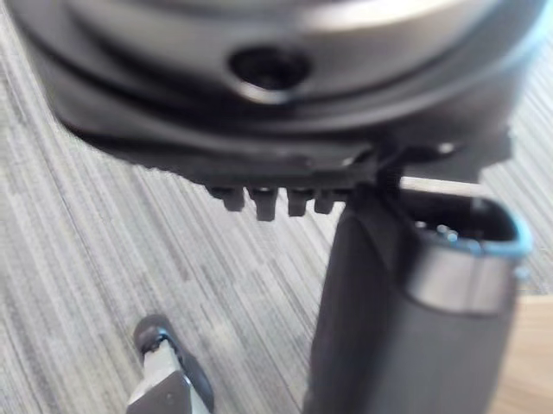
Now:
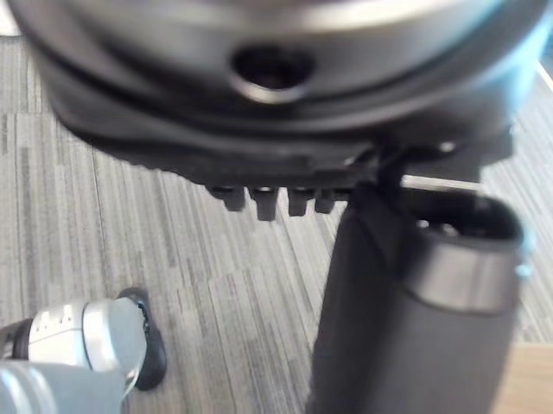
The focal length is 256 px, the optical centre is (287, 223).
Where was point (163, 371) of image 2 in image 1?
[212, 399]
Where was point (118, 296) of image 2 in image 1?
[135, 332]
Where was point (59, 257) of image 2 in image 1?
[49, 305]
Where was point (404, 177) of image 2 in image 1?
moved
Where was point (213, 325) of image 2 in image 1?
[253, 333]
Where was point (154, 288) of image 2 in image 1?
[173, 310]
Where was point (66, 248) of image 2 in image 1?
[55, 292]
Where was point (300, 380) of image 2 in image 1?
hidden
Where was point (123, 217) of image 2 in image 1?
[111, 238]
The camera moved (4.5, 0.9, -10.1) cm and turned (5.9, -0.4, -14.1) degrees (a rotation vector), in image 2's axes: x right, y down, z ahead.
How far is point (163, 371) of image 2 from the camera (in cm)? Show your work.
In image 1: (212, 399)
Lens distortion: small
Corrected for the turn = (212, 399) rotated by (-5.9, 0.4, 14.1) degrees = (161, 414)
Shift in y = 414 - 371 = 43 px
Pixels from centre = 414 - 223 = 191 px
Depth = (focal length * move down - pixels from centre * move ahead) / shift = (256 * 0.9 - 191 * (-10.1)) / 43 = (230.4 - (-1929.1)) / 43 = 2159.5 / 43 = 50.2 cm
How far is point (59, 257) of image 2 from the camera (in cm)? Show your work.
In image 1: (49, 305)
Lens distortion: small
Corrected for the turn = (49, 305) rotated by (-5.9, 0.4, 14.1) degrees = (30, 272)
Shift in x = 30 - 59 = -29 px
Pixels from centre = 30 - 287 = -257 px
Depth = (focal length * move right - pixels from centre * move ahead) / shift = (256 * 4.5 - (-257) * (-10.1)) / (-29) = (1152 - 2595.7) / (-29) = -1443.7 / (-29) = 49.8 cm
